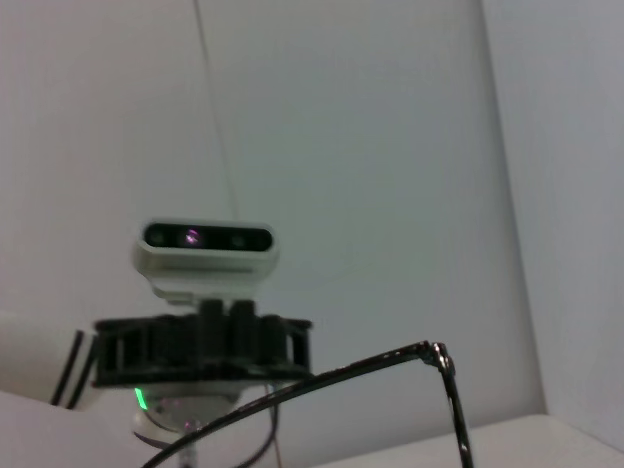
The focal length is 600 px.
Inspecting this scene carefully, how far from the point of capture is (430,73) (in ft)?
2.666

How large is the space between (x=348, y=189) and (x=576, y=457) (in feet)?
1.395

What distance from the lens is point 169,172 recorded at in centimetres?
78.5

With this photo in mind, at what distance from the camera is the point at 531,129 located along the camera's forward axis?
2.484ft

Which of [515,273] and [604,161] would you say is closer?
[604,161]

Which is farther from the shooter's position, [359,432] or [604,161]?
[359,432]

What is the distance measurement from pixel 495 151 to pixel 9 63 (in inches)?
24.94

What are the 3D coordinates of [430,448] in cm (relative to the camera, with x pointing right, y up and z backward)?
(15.2, -27.6, -78.1)

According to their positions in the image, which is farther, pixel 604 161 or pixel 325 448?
pixel 325 448

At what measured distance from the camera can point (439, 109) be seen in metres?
0.818

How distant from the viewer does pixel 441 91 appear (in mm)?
816

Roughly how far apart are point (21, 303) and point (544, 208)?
0.667 m

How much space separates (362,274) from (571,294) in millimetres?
262

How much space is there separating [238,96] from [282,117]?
62mm

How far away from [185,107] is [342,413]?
460mm

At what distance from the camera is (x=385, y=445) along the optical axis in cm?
83.1

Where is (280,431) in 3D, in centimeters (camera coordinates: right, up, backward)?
(-4.3, -26.9, -82.5)

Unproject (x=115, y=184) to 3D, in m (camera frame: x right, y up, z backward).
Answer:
(-0.251, 0.063, -0.780)

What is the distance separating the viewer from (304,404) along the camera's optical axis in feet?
2.707

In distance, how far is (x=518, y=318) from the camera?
848 mm

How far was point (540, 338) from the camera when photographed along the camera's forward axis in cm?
81.2
